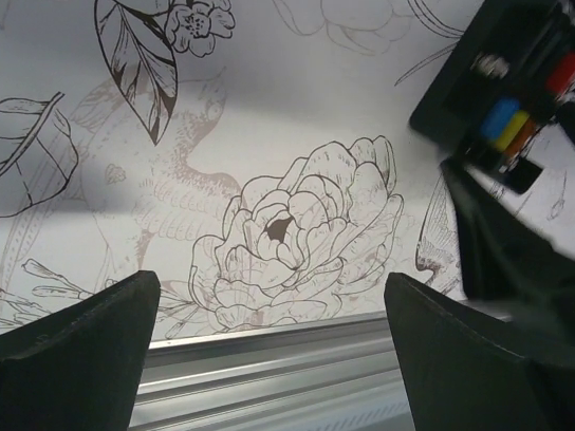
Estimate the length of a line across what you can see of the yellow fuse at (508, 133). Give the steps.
Physical span: about 2.1 cm
Edge pixels: (498, 148), (525, 112)
Span in pixels = sqrt((525 - 498)^2 + (148 - 112)^2) = 45 px
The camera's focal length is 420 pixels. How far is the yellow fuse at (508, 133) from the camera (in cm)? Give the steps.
Distance = focal length * physical span / span in pixels = 420 * 2.1 / 45 = 19.6 cm
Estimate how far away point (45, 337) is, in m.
0.085
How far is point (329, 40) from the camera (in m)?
0.169
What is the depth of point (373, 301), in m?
0.300
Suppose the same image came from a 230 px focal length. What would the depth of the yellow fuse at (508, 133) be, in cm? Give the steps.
Distance = focal length * physical span / span in pixels = 230 * 2.1 / 45 = 10.7 cm
